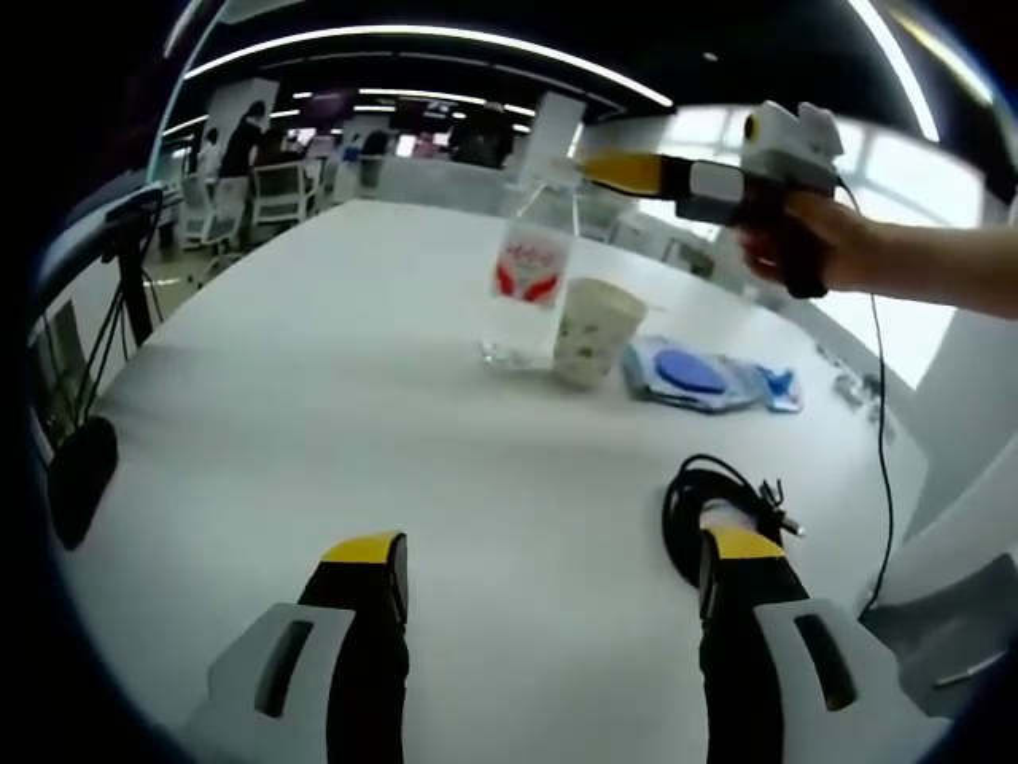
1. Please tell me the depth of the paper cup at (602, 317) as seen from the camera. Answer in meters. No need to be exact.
The camera is 0.25 meters from the paper cup at (602, 317).
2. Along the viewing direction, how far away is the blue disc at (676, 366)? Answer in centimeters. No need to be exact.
About 37 centimeters from the camera.
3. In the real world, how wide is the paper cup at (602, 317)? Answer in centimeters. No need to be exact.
Probably around 5 centimeters.
